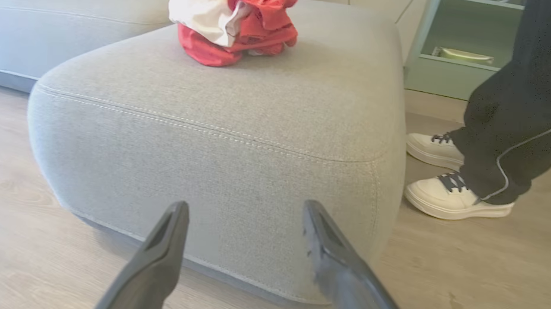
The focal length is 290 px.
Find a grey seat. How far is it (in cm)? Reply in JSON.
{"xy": [260, 134], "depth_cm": 32.4}
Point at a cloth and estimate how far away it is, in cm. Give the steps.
Location: (254, 28)
Edges: (170, 18), (289, 18)
Span in pixels = 289 − 170 = 119 px
Physical span ≈ 16.2 cm
Distance from the camera = focal length × physical span / span in pixels = 290 × 16.2 / 119 = 39.5 cm
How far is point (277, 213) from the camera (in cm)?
33.4
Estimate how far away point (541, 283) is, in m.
0.598
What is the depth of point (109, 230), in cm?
52.1
